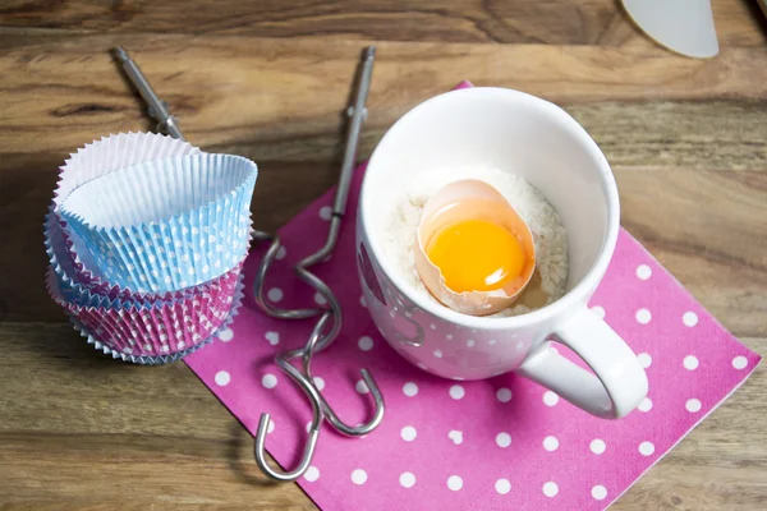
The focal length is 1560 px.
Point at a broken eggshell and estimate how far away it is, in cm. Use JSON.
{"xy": [464, 210], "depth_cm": 58.0}
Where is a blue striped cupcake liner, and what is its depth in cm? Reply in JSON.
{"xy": [165, 220], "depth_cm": 53.3}
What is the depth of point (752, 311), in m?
0.607
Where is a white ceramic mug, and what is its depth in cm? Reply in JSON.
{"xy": [584, 222], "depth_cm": 56.3}
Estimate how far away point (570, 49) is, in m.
0.651
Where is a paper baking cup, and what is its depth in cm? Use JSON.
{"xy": [104, 286], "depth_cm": 54.5}
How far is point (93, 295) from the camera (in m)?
0.548
